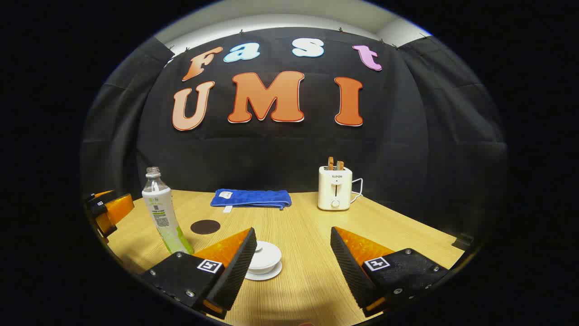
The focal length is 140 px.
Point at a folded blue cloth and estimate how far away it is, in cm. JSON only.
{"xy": [251, 198], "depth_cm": 55.5}
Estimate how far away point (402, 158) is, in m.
0.616
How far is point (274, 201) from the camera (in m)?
0.552
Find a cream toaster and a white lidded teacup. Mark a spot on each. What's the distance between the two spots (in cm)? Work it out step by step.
Cream toaster: pixel (335, 187), depth ≈ 47.9 cm
White lidded teacup: pixel (263, 258), depth ≈ 17.0 cm
Difference across the image ≈ 20.7 cm
Depth difference = 47.9 − 17.0 = 30.9 cm
Straight-line distance = √(difference across the image² + depth difference²) = √(20.7² + 30.9²) = 37.2 cm
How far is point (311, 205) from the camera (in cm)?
55.9
